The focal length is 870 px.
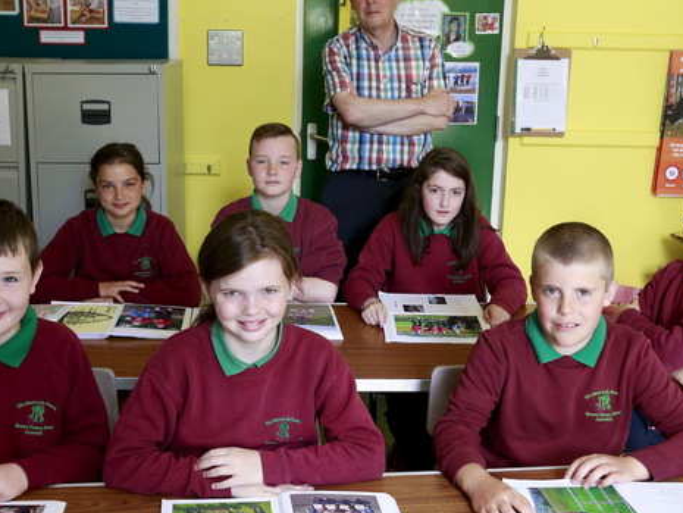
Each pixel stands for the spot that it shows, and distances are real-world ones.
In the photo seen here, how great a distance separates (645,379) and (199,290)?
1.60 metres

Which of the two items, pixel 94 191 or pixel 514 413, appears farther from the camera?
pixel 94 191

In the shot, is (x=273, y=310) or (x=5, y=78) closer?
(x=273, y=310)

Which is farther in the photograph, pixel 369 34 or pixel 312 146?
pixel 312 146

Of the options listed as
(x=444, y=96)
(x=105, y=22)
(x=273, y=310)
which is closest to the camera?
(x=273, y=310)

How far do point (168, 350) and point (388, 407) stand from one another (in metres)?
1.44

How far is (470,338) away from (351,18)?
2.37 metres

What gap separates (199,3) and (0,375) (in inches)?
113

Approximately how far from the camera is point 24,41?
4172mm

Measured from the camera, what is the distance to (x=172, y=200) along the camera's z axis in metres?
3.91

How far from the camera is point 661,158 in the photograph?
4.44m

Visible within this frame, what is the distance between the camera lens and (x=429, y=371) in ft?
6.89

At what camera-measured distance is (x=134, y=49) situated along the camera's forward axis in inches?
165

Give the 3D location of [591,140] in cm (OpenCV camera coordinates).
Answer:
(124, -58, 438)

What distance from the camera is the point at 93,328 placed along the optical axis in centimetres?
227

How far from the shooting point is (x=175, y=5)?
4.14 meters

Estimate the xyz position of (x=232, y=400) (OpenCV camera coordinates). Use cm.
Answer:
(-20, 27, 163)

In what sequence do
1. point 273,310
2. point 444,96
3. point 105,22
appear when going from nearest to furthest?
point 273,310, point 444,96, point 105,22

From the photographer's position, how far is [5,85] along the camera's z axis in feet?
11.8

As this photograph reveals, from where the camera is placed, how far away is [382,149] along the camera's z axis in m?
3.55

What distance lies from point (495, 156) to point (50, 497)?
3406 mm

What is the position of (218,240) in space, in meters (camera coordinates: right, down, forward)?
(-0.23, -0.03, 1.64)

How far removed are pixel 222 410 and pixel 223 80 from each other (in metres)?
2.86
